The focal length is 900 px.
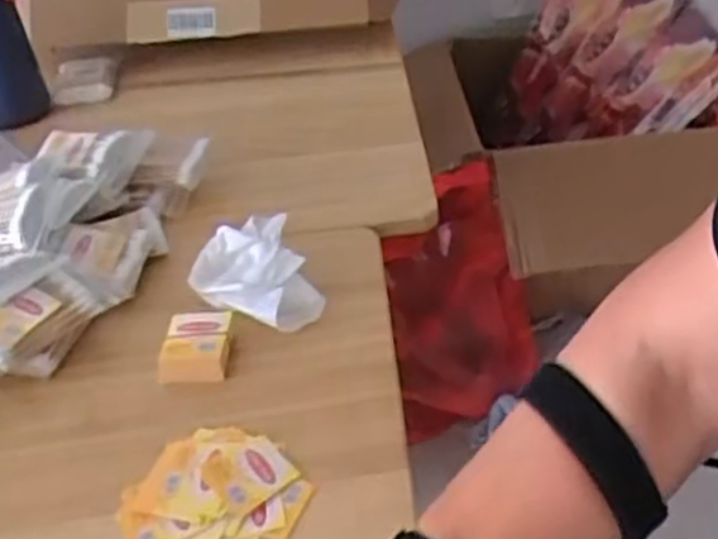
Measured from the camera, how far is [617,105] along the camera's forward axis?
1169mm

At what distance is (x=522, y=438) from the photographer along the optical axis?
0.339 meters

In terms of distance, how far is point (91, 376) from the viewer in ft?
2.001

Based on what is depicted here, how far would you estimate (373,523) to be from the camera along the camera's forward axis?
49.8 cm

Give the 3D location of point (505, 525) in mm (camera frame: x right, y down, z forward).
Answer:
(53, 92, 327)

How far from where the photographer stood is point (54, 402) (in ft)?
1.951

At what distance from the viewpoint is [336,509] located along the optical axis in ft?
1.662

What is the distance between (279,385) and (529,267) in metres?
0.583

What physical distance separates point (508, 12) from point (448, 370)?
1.844 ft

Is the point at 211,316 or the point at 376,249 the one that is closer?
the point at 211,316

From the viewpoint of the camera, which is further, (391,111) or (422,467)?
(422,467)

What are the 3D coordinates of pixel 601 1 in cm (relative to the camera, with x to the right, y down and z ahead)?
(34.6, -38.1, 124.0)

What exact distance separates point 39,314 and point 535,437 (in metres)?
0.392

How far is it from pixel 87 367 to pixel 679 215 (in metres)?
0.798

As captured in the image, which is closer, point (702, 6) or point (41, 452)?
point (41, 452)

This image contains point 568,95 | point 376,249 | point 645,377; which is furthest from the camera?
point 568,95

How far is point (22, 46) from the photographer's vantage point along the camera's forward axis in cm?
86.8

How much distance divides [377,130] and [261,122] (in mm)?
112

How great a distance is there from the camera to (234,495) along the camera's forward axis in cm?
51.3

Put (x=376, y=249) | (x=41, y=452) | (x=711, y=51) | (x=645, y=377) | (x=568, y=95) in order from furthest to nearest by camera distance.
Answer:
(x=568, y=95)
(x=711, y=51)
(x=376, y=249)
(x=41, y=452)
(x=645, y=377)

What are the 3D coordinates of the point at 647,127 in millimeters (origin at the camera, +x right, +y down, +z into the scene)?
(378, -186, 1143)

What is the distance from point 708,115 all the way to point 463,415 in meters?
0.507

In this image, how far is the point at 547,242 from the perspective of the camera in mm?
1094
